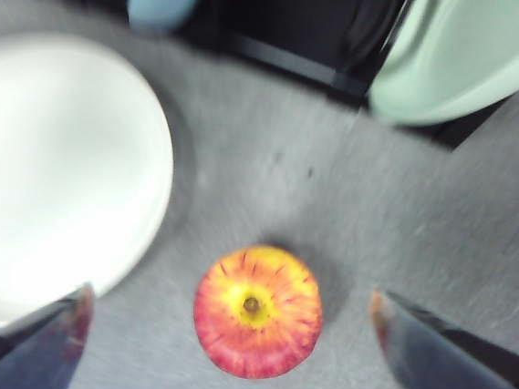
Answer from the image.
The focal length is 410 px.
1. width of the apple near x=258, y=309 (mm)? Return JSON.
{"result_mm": 64}
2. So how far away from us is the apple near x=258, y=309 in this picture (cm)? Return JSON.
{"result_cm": 20.6}
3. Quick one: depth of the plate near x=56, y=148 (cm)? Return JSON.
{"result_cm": 30.1}
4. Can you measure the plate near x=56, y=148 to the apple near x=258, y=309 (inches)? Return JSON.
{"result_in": 7.7}
